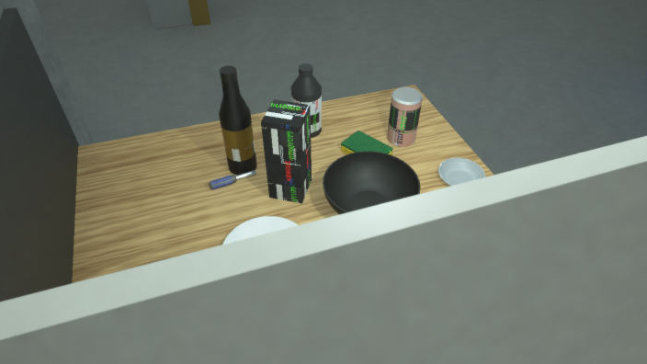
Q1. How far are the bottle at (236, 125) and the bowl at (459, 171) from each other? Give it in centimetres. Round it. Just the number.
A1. 47

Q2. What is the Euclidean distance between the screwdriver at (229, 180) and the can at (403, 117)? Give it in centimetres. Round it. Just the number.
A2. 39

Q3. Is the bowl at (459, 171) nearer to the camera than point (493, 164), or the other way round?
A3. bowl at (459, 171)

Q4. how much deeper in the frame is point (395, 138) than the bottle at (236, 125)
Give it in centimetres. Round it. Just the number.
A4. 14

